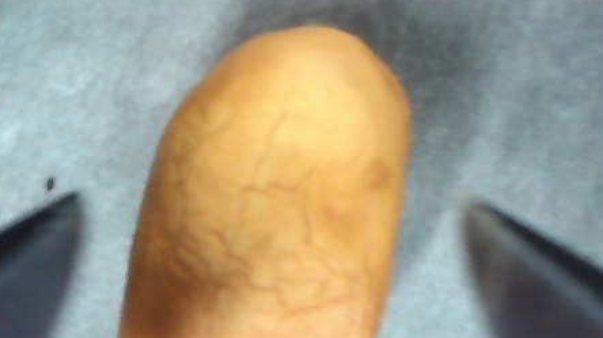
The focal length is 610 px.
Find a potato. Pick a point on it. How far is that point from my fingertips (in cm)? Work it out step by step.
Where the fingertips would meet: pixel (283, 206), depth ≈ 13.4 cm
Potato: pixel (266, 227), depth ≈ 11.1 cm
Ahead = object depth - fingertip depth = 11.1 - 13.4 = -2.3 cm
Right of the fingertips ≈ -0.3 cm
Down from the fingertips ≈ -0.1 cm
Distance = sqrt(ahead^2 + right^2 + down^2) = sqrt((-2.3)^2 + (-0.3)^2 + (-0.1)^2) = 2.3 cm
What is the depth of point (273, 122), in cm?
11.4
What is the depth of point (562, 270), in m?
0.099
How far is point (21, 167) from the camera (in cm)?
17.4
